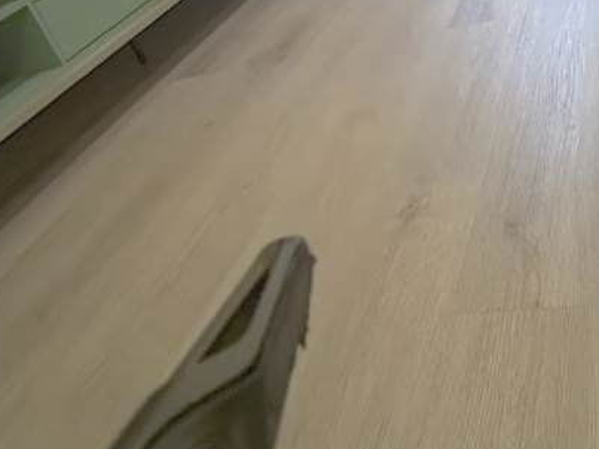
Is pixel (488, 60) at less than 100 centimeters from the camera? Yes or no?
no
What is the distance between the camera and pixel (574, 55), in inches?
about 49.6 inches
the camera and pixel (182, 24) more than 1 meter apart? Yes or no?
yes
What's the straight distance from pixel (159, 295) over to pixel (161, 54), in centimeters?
about 121.8 centimeters
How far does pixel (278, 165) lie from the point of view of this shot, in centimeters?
about 134.4 centimeters
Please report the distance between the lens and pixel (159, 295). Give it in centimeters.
about 115.3 centimeters
